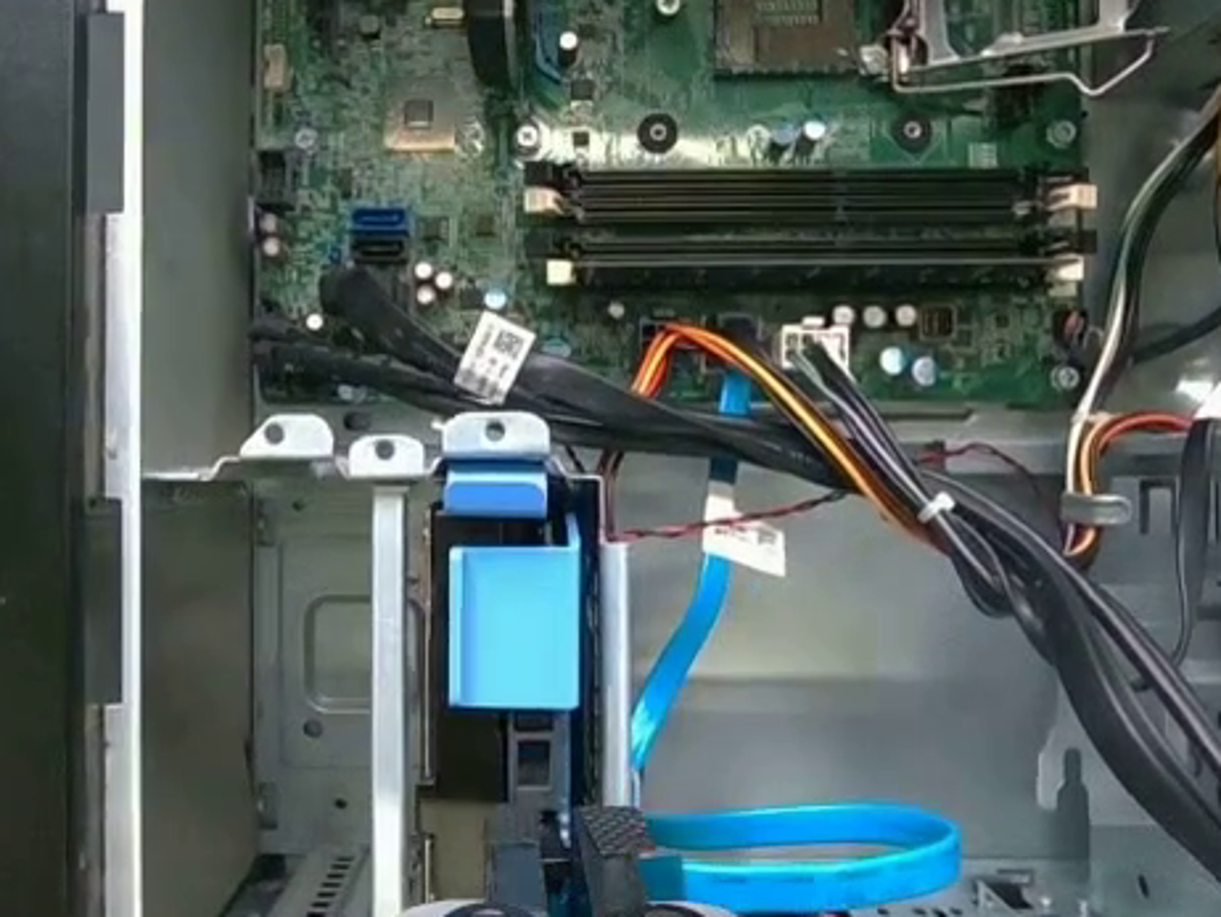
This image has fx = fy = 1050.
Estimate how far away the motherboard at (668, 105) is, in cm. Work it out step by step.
True size ≈ 24.2 cm
Edge pixels: (257, 105), (1079, 105)
Size in pixels = 1079 − 257 = 822 px
Depth = focal length × true size ÷ size in pixels = 1050 × 24.2 ÷ 822 = 30.9 cm
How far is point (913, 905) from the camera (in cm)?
30.9
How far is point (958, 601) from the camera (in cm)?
32.3
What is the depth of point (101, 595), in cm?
16.1
